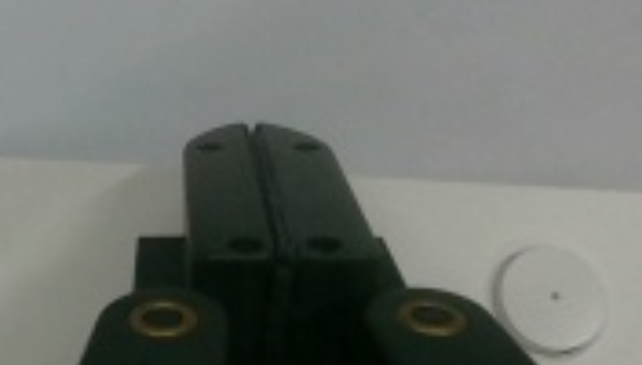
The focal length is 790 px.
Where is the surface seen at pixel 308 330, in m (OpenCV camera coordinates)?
(-0.002, 0.015, 0.080)

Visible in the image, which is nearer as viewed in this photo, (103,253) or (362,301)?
(362,301)

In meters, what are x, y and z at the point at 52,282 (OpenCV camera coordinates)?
(-0.036, 0.013, 0.102)

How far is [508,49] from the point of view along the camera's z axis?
0.540 feet

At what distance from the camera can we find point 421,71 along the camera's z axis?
6.30 inches

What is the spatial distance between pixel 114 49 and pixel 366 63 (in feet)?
0.160

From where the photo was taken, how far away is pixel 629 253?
117 mm

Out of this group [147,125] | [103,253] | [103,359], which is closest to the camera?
[103,359]

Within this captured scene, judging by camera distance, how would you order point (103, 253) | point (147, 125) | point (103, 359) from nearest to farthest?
point (103, 359) < point (103, 253) < point (147, 125)

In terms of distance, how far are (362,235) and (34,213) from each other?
0.159 ft

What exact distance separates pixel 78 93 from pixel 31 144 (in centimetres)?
1.3

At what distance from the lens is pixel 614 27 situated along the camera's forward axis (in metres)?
0.170

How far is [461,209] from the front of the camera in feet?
0.378

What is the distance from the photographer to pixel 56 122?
144mm

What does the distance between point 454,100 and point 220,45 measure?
4.6cm

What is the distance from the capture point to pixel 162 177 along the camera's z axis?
0.358ft

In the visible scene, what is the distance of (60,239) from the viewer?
0.343ft

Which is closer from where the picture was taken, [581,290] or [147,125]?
[581,290]

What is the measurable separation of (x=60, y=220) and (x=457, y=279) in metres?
0.055

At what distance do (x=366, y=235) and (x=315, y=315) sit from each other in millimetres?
10

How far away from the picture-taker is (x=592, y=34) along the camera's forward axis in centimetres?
16.9

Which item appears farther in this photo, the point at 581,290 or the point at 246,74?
the point at 246,74

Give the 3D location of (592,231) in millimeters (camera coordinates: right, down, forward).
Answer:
(37, 7, 117)
